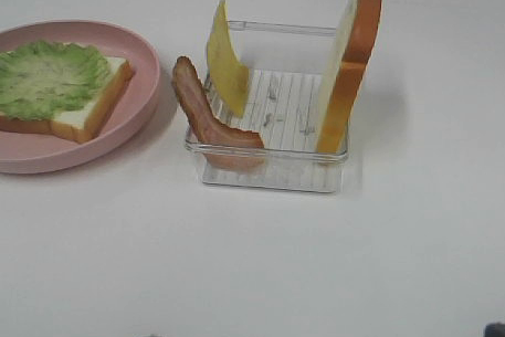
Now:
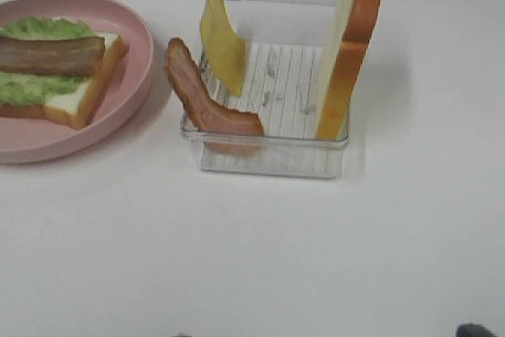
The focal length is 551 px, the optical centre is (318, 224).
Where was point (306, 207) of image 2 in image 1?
[305, 220]
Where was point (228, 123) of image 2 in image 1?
[230, 140]
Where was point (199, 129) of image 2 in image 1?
[202, 143]
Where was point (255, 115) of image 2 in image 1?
[256, 134]
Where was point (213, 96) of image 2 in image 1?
[217, 115]
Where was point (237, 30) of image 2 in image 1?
[240, 58]
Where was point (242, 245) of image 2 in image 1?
[241, 255]
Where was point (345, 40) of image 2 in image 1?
[345, 60]
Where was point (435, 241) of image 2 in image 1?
[432, 253]
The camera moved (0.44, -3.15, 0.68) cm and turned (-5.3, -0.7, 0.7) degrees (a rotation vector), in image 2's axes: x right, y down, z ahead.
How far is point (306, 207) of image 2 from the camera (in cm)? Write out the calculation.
In image 1: (305, 220)
Lens distortion: small
Without the rotation = (305, 220) rotated by (5.3, 0.7, -0.7) degrees = (311, 169)
Shift in y = 169 − 207 = -38 px
Pixels from centre = 169 − 224 = -55 px
Depth = (focal length × move down − pixels from centre × move ahead) / shift = (551 × (-3.15) − (-55) × 0.68) / (-38) = (-1735.65 − (-37.4)) / (-38) = -1698.25 / (-38) = 44.7 cm
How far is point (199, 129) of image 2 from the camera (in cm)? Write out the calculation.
In image 1: (202, 143)
Lens distortion: small
Without the rotation = (202, 143) rotated by (5.3, 0.7, -0.7) degrees = (206, 92)
Shift in y = 92 − 129 = -37 px
Pixels from centre = 92 − 224 = -132 px
Depth = (focal length × move down − pixels from centre × move ahead) / shift = (551 × (-3.15) − (-132) × 0.68) / (-37) = (-1735.65 − (-89.76)) / (-37) = -1645.89 / (-37) = 44.5 cm
